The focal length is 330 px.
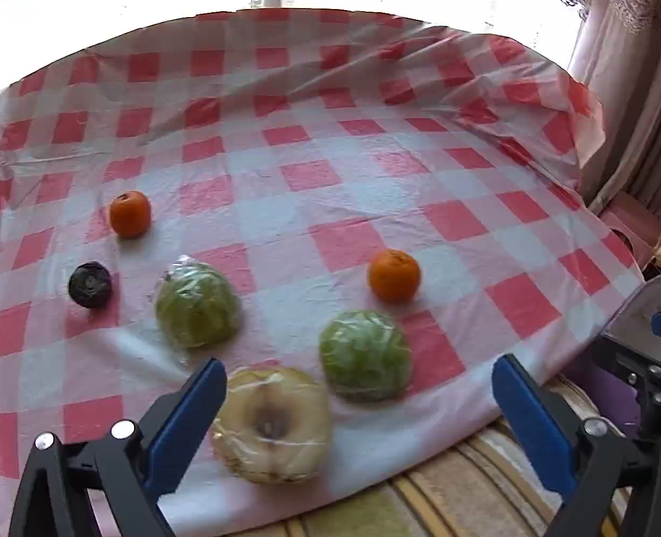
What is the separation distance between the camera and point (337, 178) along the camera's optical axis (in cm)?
34.4

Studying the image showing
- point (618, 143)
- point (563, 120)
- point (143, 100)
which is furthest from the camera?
point (618, 143)

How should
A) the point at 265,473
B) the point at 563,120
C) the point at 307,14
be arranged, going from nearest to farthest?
the point at 265,473 < the point at 563,120 < the point at 307,14

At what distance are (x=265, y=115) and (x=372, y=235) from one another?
0.996ft

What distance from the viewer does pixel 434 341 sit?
216mm

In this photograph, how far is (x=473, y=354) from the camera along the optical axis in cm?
20.8

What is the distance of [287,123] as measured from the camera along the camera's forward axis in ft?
1.449

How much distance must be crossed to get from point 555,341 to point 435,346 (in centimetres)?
10.6

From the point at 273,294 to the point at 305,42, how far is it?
0.489 meters

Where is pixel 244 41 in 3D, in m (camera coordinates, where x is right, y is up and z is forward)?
(-0.158, 0.389, 0.456)

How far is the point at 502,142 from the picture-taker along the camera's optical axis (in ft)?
1.422

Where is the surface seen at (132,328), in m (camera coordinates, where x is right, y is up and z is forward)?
(-0.148, -0.044, 0.209)

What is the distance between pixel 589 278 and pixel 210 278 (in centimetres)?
35.0

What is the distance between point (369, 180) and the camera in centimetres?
34.4

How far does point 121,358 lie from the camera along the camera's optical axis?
19.2 centimetres

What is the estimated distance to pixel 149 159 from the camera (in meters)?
0.372

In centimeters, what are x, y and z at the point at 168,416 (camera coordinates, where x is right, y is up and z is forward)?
(-4.6, -4.0, 7.7)

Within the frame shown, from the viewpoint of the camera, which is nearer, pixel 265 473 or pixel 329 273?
pixel 265 473

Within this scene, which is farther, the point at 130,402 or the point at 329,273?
the point at 329,273

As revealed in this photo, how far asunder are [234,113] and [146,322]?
369 mm

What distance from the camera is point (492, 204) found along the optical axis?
13.13 inches

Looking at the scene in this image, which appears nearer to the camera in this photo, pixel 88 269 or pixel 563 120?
pixel 88 269

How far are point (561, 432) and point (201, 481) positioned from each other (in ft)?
0.577
